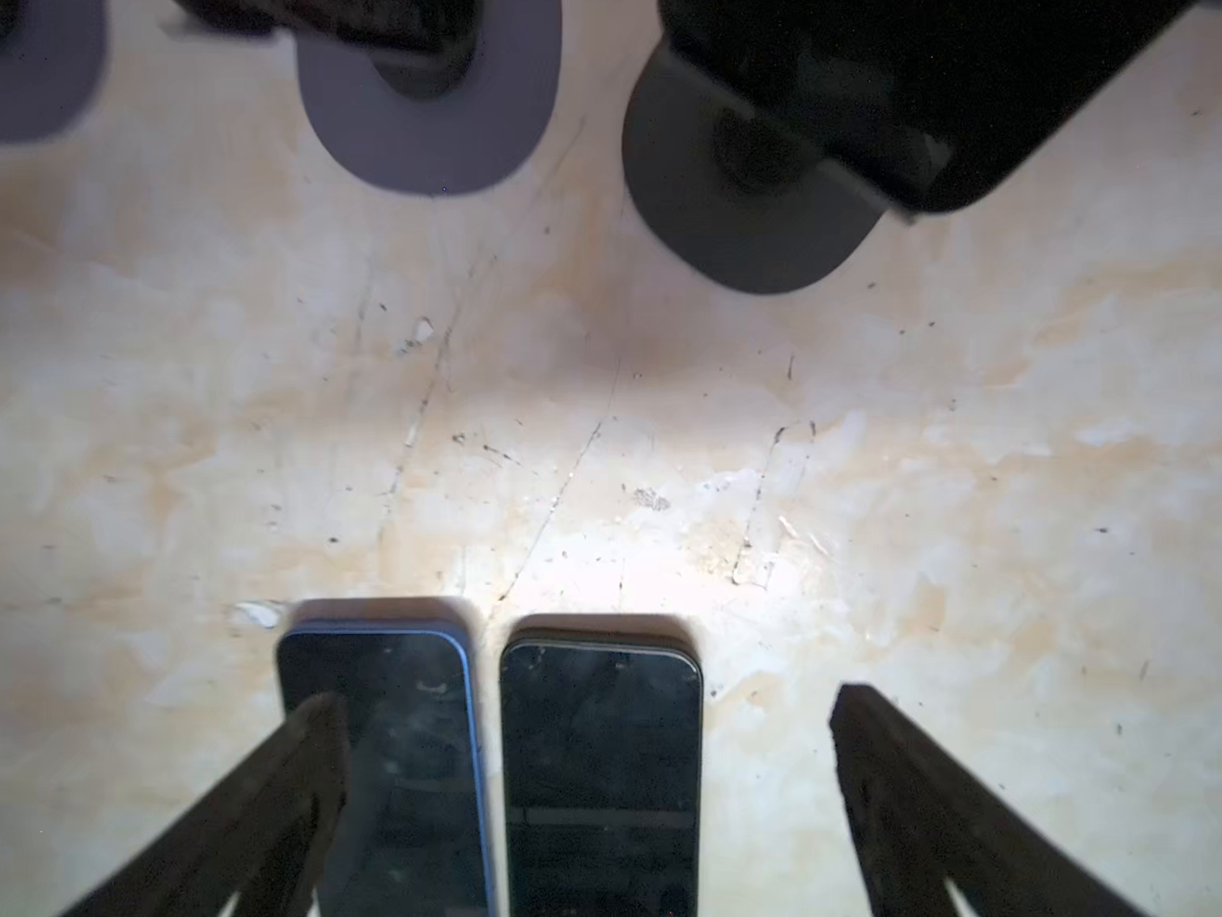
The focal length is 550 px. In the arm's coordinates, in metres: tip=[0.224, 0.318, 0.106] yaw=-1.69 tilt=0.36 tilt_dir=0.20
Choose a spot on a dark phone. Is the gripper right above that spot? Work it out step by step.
Dark phone: pixel (924, 59)
Going straight down, the gripper lands at: (618, 541)
Gap right in the image ≈ 0.056 m
Gap up in the image ≈ 0.106 m
Image right, in the arm's axes = (cos(yaw), sin(yaw)) = (cos(-1.69), sin(-1.69)) = (-0.119, -0.993)
Image up, in the arm's axes = (-sin(yaw), cos(yaw)) = (0.993, -0.119)
Move = gap right × image right + gap up × image up = 0.056 × (-0.119, -0.993) + 0.106 × (0.993, -0.119) = (0.099, -0.068) m
Target = tip + move = (0.224, 0.318) + (0.099, -0.068) = (0.323, 0.250) m
Distance to move = √(0.099² + (-0.068)²) = 0.120 m
Lined up (within 0.02 m)? 0.120 ≥ 0.02, so no
